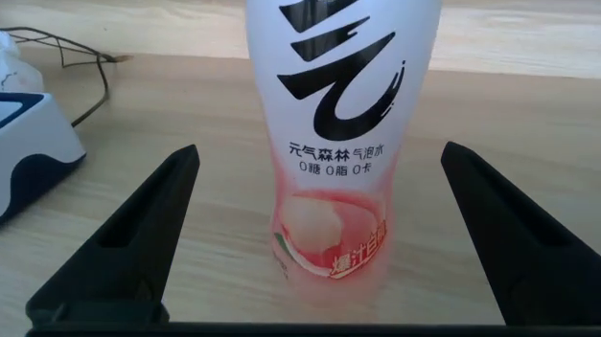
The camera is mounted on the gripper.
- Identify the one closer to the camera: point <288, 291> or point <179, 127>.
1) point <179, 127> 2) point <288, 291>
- 2) point <288, 291>
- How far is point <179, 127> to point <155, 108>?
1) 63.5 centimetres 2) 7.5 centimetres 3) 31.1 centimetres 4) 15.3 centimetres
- 2) 7.5 centimetres
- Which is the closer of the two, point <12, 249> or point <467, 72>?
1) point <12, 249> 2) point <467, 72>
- 1) point <12, 249>
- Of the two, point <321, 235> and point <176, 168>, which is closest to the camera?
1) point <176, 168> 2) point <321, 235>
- 1) point <176, 168>
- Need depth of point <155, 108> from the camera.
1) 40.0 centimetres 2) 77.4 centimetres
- 1) 40.0 centimetres
